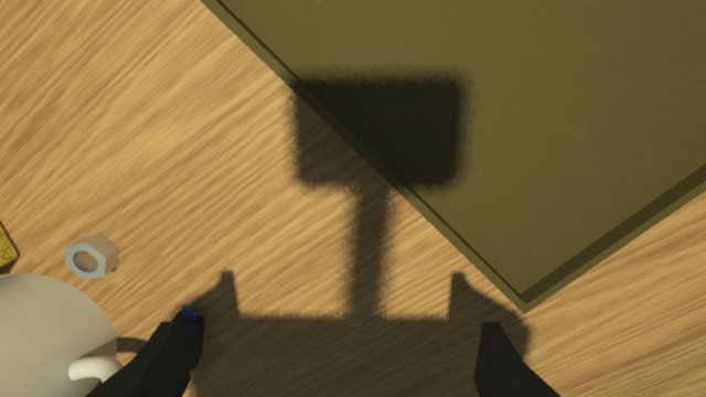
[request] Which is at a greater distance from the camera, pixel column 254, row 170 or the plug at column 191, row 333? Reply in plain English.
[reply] Between pixel column 254, row 170 and the plug at column 191, row 333, the one lying at greater depth is the plug at column 191, row 333.
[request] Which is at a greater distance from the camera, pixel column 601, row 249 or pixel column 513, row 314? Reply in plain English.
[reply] Between pixel column 601, row 249 and pixel column 513, row 314, the one lying at greater depth is pixel column 513, row 314.
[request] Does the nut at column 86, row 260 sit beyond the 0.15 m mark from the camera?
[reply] Yes
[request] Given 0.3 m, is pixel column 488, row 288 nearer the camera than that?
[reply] Yes
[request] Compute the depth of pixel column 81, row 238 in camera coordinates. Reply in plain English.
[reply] In camera coordinates, pixel column 81, row 238 has a depth of 0.186 m.
